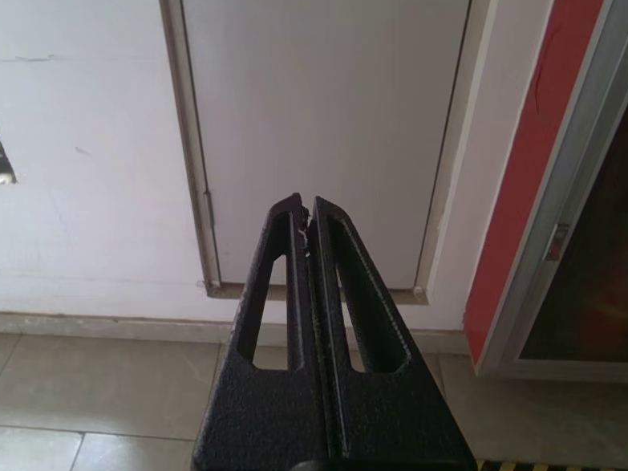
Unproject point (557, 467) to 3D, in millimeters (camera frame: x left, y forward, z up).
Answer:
(-543, 1224, -520)

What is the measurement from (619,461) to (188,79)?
1258 mm

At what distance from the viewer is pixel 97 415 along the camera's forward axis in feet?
4.092

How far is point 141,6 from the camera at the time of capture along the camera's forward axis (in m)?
0.868

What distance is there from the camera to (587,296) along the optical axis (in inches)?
41.42

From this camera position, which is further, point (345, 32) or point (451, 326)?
point (451, 326)

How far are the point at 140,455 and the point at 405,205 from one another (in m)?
0.839

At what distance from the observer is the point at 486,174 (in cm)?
107.8

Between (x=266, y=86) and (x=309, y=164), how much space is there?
0.195m

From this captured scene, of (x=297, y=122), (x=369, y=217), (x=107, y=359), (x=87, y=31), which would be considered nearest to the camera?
(x=87, y=31)

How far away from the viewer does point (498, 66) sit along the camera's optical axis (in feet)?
3.085

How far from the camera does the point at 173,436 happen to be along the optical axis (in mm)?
1225

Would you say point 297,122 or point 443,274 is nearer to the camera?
point 297,122

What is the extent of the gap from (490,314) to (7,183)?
1.086m

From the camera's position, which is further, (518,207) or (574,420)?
(574,420)

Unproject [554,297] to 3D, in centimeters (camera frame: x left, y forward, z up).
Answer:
(-45.9, 105.2, -11.8)

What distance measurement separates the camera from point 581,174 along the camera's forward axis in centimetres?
86.8

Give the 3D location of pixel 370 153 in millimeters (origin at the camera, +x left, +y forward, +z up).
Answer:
(-113, 1095, 170)

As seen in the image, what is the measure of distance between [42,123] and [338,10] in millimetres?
618

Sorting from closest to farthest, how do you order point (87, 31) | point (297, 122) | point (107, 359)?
point (87, 31)
point (297, 122)
point (107, 359)

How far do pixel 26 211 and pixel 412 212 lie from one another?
2.896 ft

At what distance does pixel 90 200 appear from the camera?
1125mm

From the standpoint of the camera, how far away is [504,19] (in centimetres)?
89.2
